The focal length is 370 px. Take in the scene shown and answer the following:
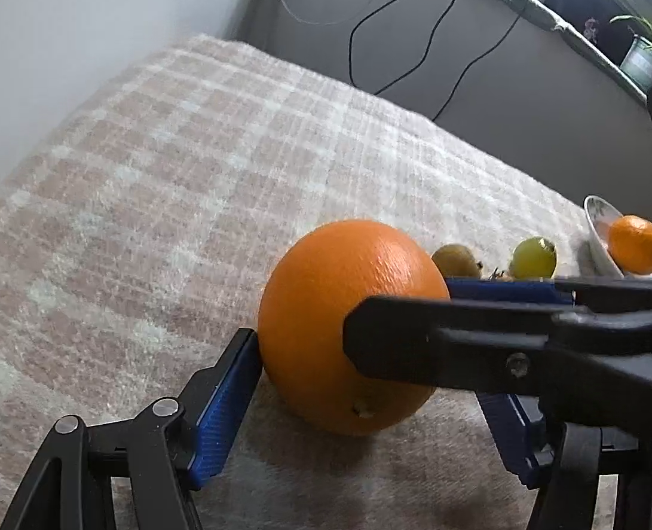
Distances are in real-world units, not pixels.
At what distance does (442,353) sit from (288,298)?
48 mm

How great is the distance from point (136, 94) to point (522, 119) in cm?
63.5

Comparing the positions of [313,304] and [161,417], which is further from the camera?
[313,304]

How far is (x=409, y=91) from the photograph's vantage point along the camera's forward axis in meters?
0.564

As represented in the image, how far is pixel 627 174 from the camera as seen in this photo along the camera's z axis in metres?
0.603

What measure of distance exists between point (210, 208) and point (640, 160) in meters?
0.870

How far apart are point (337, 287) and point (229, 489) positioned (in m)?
0.079

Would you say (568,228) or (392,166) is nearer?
(392,166)

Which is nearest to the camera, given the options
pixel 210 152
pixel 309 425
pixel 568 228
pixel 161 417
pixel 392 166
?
pixel 161 417

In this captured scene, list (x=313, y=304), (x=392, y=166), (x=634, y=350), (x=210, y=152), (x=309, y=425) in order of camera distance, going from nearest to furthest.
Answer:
(x=634, y=350) < (x=313, y=304) < (x=309, y=425) < (x=210, y=152) < (x=392, y=166)

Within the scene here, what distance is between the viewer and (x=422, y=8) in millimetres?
448

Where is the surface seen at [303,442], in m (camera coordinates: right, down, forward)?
(-0.009, 0.065, 0.123)

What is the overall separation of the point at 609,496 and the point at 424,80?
0.612 m

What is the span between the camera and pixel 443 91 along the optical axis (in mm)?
559

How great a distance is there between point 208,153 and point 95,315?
0.116 m

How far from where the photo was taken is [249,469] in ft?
0.363

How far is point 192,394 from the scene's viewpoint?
0.087 metres

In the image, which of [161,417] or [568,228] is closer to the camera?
[161,417]

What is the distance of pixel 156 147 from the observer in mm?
187

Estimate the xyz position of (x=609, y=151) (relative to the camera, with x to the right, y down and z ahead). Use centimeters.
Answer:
(59.1, -23.1, 57.3)

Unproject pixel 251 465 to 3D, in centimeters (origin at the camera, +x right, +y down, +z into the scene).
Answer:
(-2.7, 6.9, 11.2)

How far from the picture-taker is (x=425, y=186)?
260 millimetres

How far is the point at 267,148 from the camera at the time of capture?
0.221m
